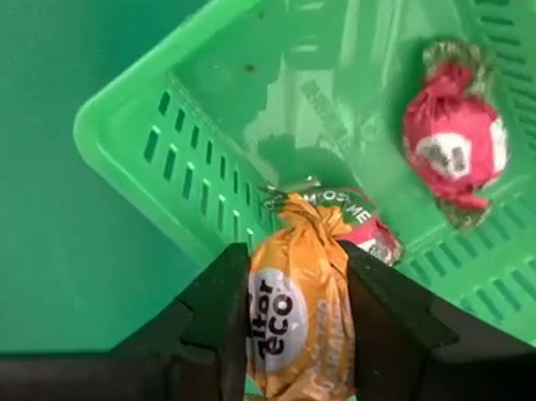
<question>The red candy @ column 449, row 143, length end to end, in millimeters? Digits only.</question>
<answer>68</answer>
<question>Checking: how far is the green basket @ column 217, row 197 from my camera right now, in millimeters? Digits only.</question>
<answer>127</answer>
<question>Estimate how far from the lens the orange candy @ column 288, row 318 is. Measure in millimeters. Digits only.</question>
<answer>84</answer>
